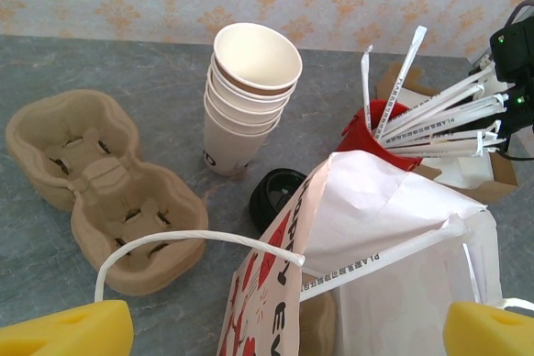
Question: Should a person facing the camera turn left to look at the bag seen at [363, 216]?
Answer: yes

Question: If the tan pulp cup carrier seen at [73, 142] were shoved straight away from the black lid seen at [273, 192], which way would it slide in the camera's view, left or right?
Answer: left

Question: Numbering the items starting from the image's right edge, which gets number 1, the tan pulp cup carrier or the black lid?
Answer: the black lid

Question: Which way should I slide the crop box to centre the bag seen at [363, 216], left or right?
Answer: right

